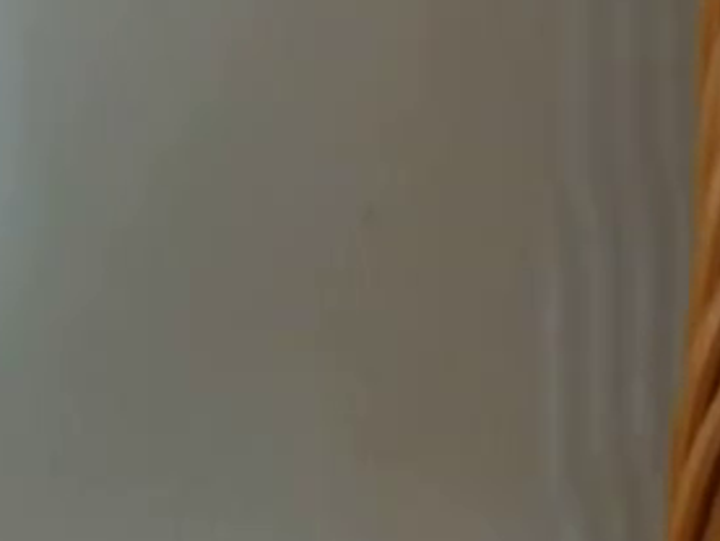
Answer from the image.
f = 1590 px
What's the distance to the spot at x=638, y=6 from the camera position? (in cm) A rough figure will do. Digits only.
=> 16
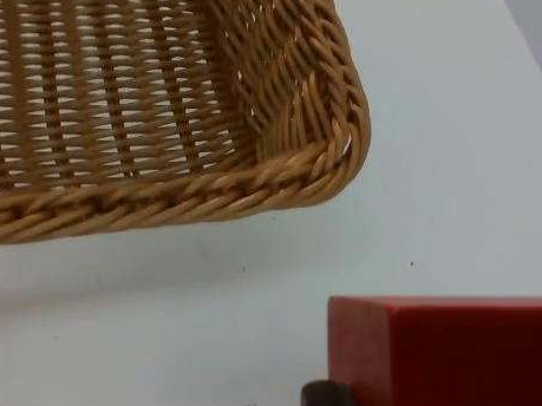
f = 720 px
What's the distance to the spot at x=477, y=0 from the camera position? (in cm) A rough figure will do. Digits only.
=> 73
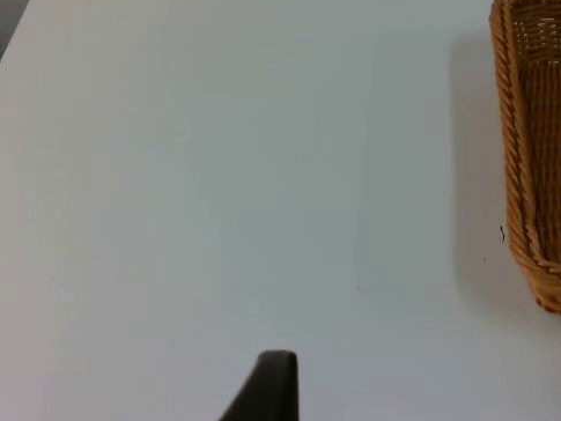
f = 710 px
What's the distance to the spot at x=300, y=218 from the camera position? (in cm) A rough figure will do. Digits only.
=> 51
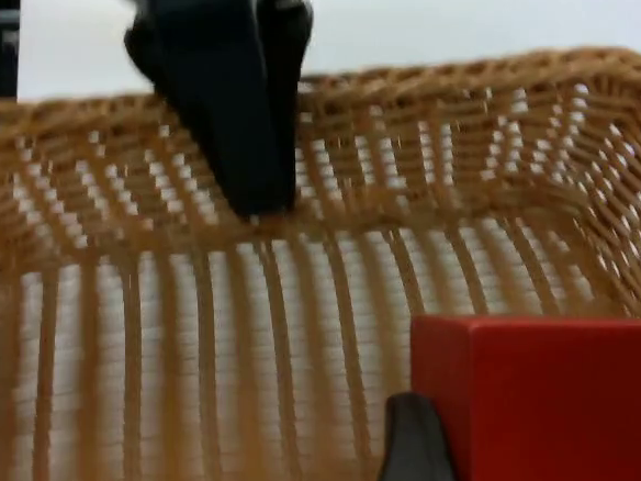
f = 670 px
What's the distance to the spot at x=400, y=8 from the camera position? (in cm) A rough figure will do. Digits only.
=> 61
